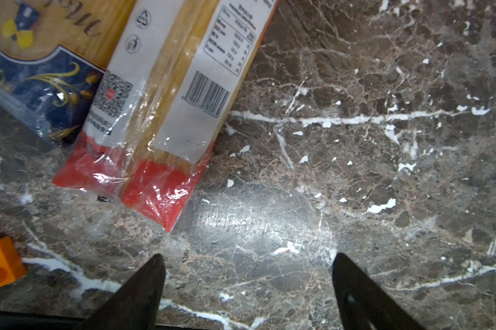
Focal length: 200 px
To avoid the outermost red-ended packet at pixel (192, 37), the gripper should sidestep right.
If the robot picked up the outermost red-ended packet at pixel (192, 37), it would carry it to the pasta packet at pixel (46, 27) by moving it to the left in the frame.
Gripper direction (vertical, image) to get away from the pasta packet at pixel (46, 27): down.
